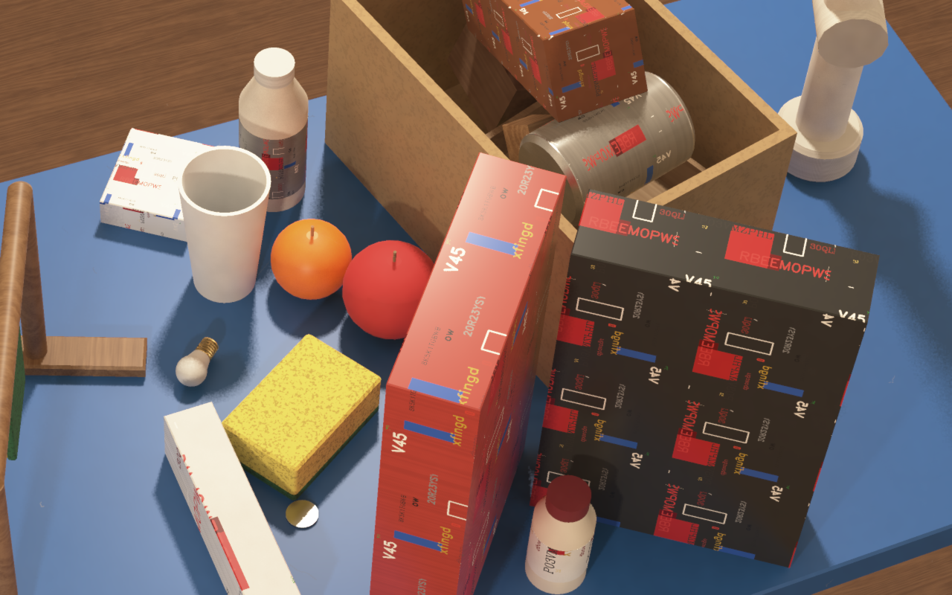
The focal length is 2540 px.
the box near (148, 184) distance from lens: 1.94 m
depth reading for the cup near (224, 219): 1.82 m
estimated 3D distance, the box near (148, 184) to the point at (687, 332): 0.51 m
